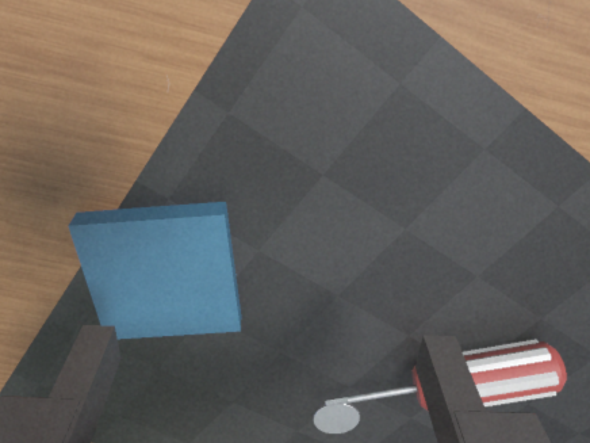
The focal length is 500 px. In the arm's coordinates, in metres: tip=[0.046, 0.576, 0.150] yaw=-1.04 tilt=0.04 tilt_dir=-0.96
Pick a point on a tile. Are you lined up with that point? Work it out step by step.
Tile: at (160, 268)
Going straight down, the gripper lands at: (266, 236)
Offset right in the image ≈ -0.039 m
Offset up in the image ≈ -0.009 m
Image right, in the arm's axes = (cos(yaw), sin(yaw)) = (cos(-1.04), sin(-1.04)) = (0.506, -0.862)
Image up, in the arm's axes = (-sin(yaw), cos(yaw)) = (0.862, 0.506)
Move = offset right * image right + offset up * image up = -0.039 * (0.506, -0.862) + (-0.009) * (0.862, 0.506) = (-0.027, 0.029) m
Target = tip + move = (0.046, 0.576) + (-0.027, 0.029) = (0.019, 0.605) m
Distance to move = sqrt((-0.027)^2 + 0.029^2) = 0.040 m
Lined up (within 0.02 m)? 0.040 >= 0.02, so no
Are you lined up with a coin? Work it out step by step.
Coin: at (336, 417)
Going straight down, the gripper lands at: (266, 236)
Offset right in the image ≈ 0.036 m
Offset up in the image ≈ -0.103 m
Image right, in the arm's axes = (cos(yaw), sin(yaw)) = (cos(-1.04), sin(-1.04)) = (0.506, -0.862)
Image up, in the arm's axes = (-sin(yaw), cos(yaw)) = (0.862, 0.506)
Move = offset right * image right + offset up * image up = 0.036 * (0.506, -0.862) + (-0.103) * (0.862, 0.506) = (-0.071, -0.083) m
Target = tip + move = (0.046, 0.576) + (-0.071, -0.083) = (-0.025, 0.493) m
Distance to move = sqrt((-0.071)^2 + (-0.083)^2) = 0.109 m
Lined up (within 0.02 m)? 0.109 >= 0.02, so no
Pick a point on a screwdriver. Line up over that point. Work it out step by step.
Screwdriver: at (495, 375)
Going straight down, the gripper lands at: (266, 236)
Offset right in the image ≈ 0.095 m
Offset up in the image ≈ -0.055 m
Image right, in the arm's axes = (cos(yaw), sin(yaw)) = (cos(-1.04), sin(-1.04)) = (0.506, -0.862)
Image up, in the arm's axes = (-sin(yaw), cos(yaw)) = (0.862, 0.506)
Move = offset right * image right + offset up * image up = 0.095 * (0.506, -0.862) + (-0.055) * (0.862, 0.506) = (0.001, -0.110) m
Target = tip + move = (0.046, 0.576) + (0.001, -0.110) = (0.047, 0.466) m
Distance to move = sqrt(0.001^2 + (-0.110)^2) = 0.110 m
Lined up to begin with (within 0.02 m)? 0.110 >= 0.02, so no
